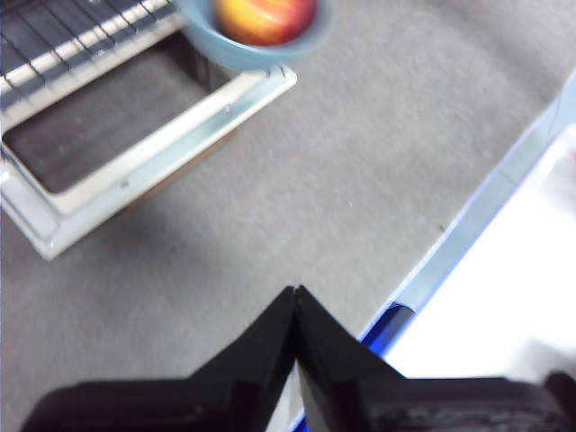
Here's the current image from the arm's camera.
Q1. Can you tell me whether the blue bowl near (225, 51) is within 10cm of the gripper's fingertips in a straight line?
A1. Nope.

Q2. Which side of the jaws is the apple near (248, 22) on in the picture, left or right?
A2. Left.

